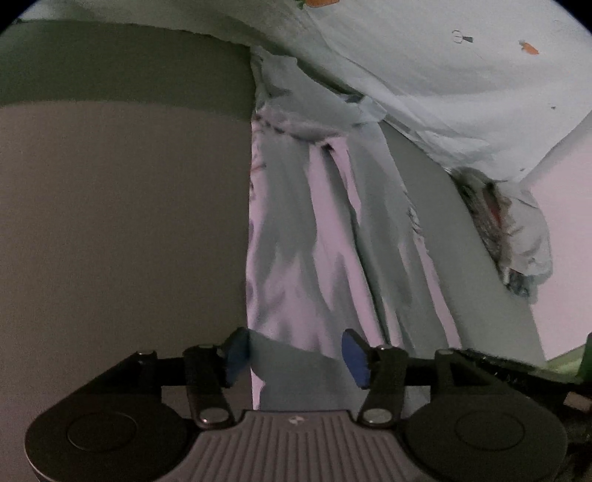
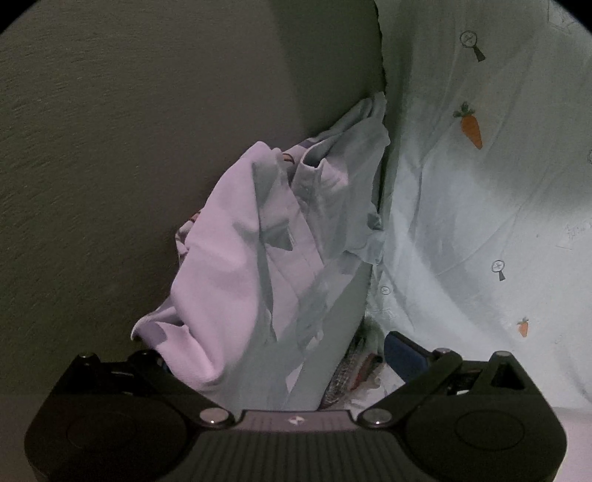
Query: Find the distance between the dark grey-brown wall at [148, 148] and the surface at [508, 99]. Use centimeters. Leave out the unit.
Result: 42.6
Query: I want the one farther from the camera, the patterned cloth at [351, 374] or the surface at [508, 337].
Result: patterned cloth at [351, 374]
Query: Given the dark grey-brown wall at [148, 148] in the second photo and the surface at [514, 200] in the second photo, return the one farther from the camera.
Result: surface at [514, 200] in the second photo
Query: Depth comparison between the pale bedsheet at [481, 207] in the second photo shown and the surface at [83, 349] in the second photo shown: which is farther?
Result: pale bedsheet at [481, 207] in the second photo shown
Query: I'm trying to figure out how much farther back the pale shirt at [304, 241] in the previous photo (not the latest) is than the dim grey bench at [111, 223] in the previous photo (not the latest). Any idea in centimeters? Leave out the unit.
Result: 6.6
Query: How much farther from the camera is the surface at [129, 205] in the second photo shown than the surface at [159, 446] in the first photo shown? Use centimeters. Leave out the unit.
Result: 7.4
